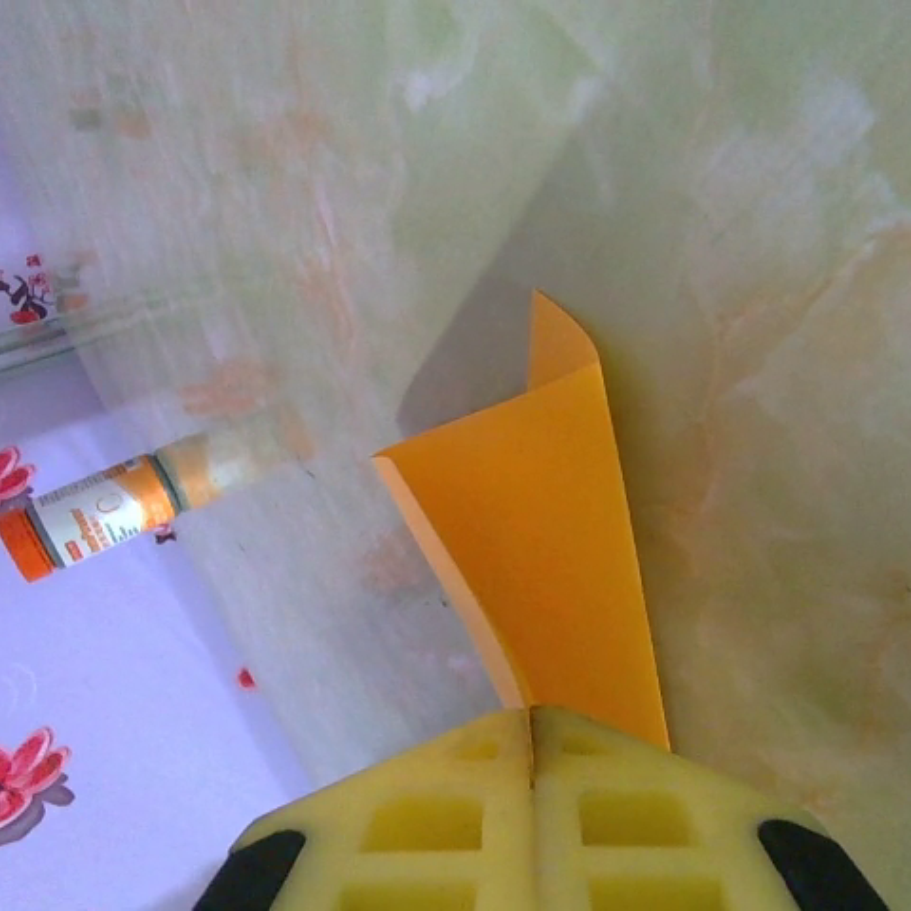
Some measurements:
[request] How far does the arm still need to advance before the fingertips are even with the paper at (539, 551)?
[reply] 1.6 centimetres
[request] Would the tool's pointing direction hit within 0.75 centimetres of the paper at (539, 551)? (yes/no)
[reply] no
